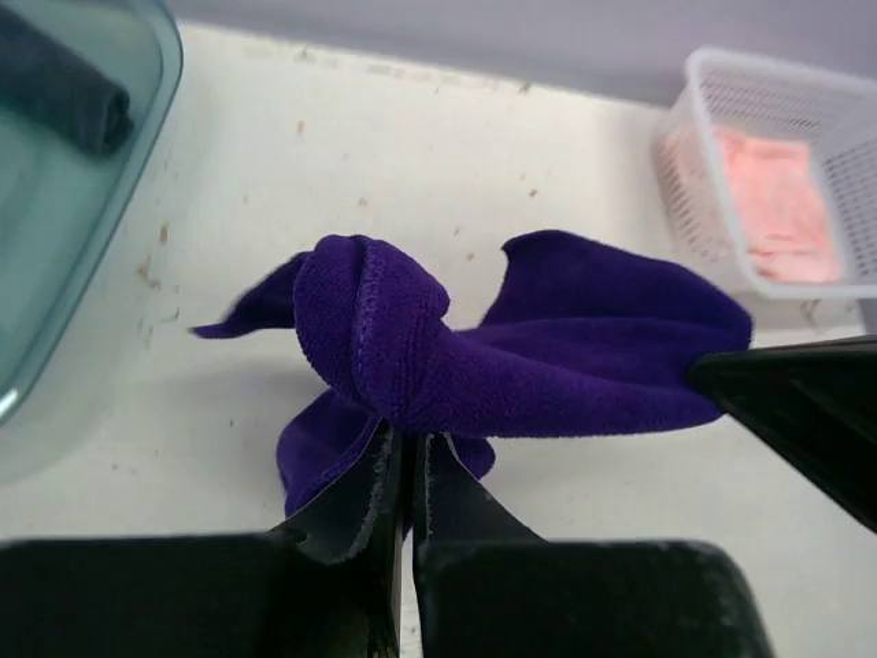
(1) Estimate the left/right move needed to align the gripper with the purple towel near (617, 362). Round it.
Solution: Right by 7 cm.
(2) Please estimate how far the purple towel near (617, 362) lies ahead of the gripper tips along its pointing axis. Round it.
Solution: Around 5 cm.
